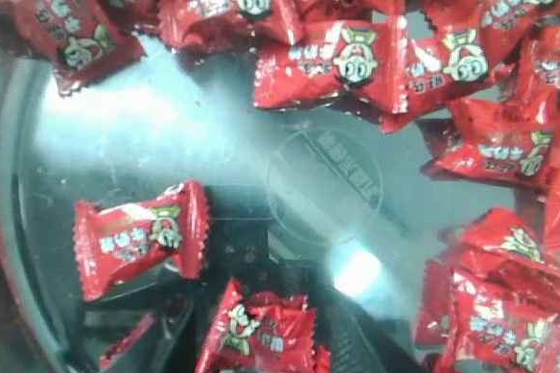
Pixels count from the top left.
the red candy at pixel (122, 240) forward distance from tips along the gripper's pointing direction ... 2 cm
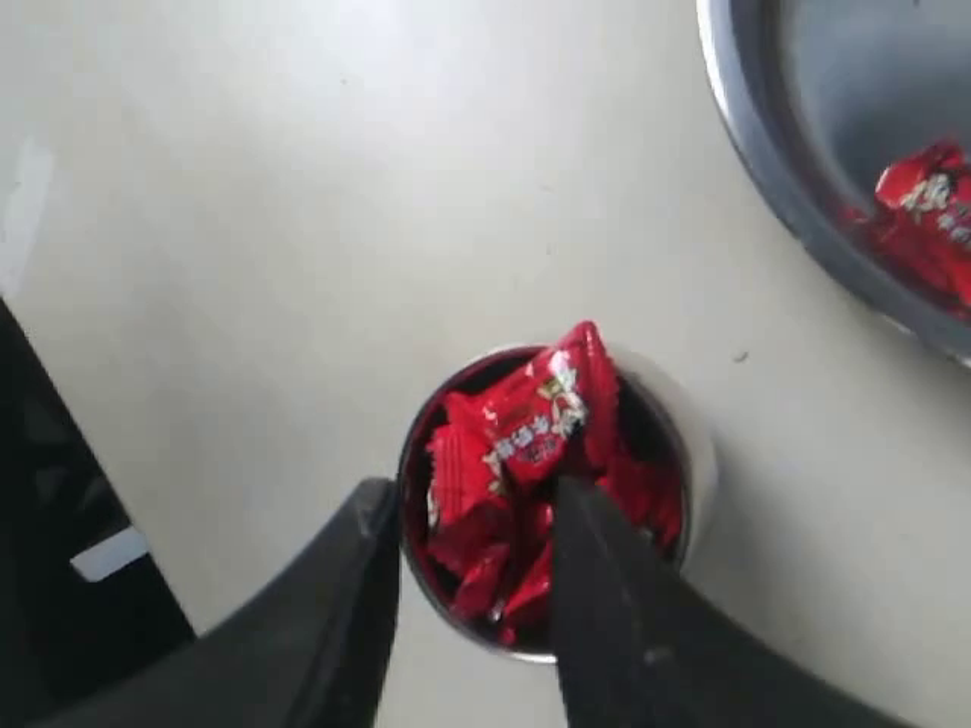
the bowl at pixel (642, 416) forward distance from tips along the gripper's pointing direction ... 4 cm
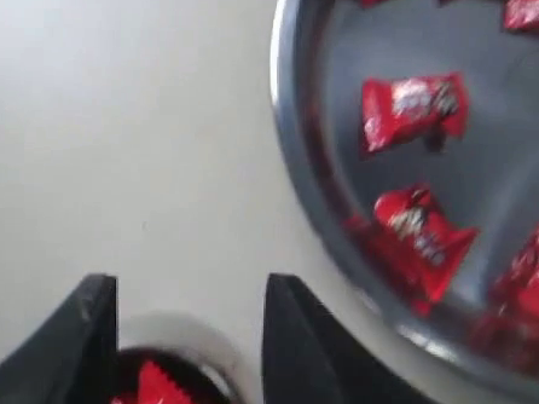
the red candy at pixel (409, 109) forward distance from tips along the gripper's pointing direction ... 13 cm
